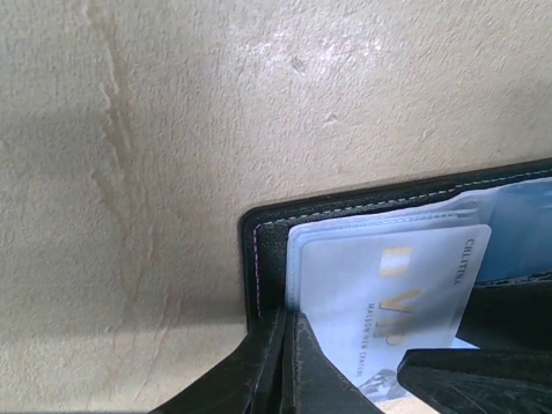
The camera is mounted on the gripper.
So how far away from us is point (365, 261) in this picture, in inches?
5.3 in, roughly.

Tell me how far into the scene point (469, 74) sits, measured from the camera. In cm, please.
Approximately 11.5 cm.

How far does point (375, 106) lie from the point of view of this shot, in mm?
About 114 mm from the camera.

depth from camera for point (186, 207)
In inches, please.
Maybe 4.6 in.

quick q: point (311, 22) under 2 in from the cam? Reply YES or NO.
NO.

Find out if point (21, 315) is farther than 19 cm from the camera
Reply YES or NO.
NO.

